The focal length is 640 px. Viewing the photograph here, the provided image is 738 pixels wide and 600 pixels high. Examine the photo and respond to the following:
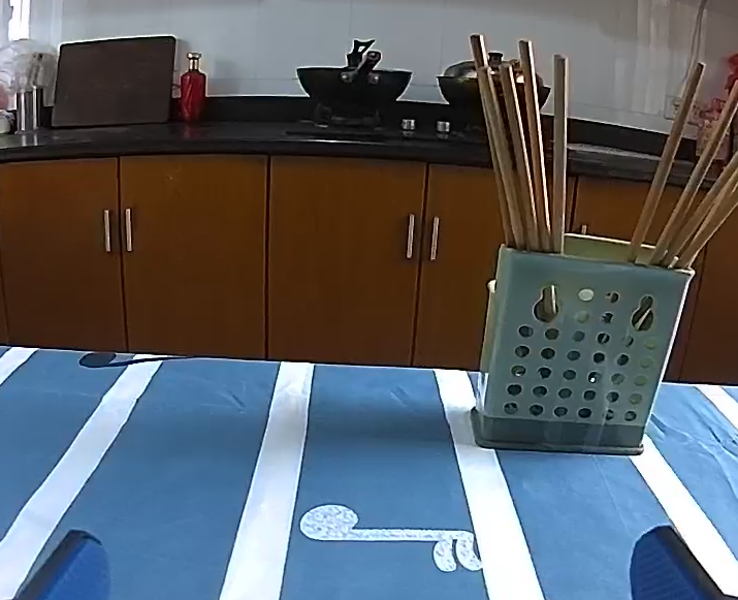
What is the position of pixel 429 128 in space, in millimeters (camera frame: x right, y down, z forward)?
(162, -463, 1662)

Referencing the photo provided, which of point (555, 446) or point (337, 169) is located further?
point (337, 169)

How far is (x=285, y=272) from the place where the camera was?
5.132ft

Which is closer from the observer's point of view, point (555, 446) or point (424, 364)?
point (555, 446)

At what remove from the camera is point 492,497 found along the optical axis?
37.2cm

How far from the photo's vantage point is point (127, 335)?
1.600 m

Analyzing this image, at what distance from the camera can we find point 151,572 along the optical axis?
285 mm

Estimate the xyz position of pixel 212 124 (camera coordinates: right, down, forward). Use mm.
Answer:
(-462, -526, 1798)

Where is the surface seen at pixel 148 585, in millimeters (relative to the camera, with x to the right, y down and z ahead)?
(-109, 138, 275)

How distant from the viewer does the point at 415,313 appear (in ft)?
5.270

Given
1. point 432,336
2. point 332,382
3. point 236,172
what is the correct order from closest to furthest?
point 332,382
point 236,172
point 432,336

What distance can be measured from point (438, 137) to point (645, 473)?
130.2cm

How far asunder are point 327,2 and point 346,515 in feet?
6.205

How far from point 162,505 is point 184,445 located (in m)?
0.069

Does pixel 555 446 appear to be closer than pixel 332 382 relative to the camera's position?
Yes

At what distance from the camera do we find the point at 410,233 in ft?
5.059

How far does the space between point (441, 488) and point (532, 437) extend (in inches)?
3.51

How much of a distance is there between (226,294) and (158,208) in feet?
0.918

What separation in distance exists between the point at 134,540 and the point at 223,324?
1.317 m

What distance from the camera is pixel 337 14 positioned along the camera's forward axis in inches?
74.99

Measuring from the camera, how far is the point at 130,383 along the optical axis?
48.6 cm

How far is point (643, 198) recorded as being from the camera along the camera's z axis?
152.4 centimetres

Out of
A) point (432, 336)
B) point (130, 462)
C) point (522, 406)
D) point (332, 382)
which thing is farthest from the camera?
point (432, 336)
